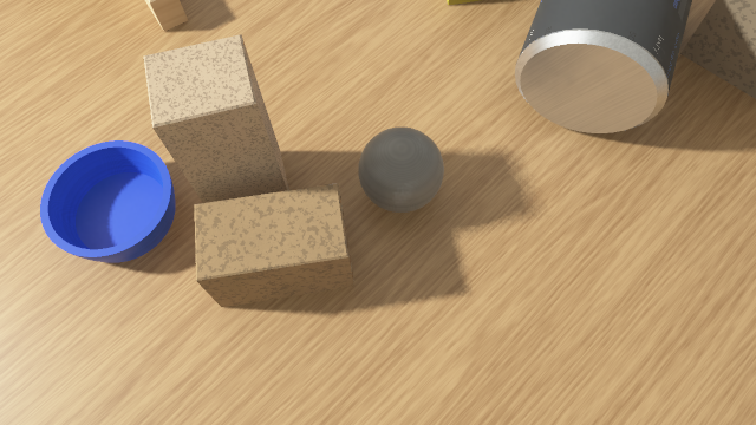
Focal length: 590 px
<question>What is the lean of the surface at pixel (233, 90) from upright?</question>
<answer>90 degrees.</answer>
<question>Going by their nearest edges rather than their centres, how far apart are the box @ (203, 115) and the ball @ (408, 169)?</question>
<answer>36 mm.</answer>
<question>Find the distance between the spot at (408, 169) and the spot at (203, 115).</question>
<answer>96 mm.</answer>
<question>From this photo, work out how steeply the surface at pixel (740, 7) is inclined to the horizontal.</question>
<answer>90 degrees.</answer>
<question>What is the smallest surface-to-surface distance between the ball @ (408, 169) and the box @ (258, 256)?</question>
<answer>13 mm.</answer>
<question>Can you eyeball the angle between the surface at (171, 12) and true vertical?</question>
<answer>0 degrees.</answer>
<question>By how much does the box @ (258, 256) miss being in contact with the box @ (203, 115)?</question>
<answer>8 mm.</answer>
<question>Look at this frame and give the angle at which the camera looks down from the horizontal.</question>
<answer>65 degrees.</answer>
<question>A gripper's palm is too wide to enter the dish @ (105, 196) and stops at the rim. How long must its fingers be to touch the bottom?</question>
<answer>19 mm.</answer>
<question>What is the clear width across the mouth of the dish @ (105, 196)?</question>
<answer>57 mm.</answer>
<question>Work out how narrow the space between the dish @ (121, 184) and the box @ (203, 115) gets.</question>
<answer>15 mm.</answer>
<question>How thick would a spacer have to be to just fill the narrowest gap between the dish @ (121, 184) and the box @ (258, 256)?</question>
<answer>22 mm.</answer>
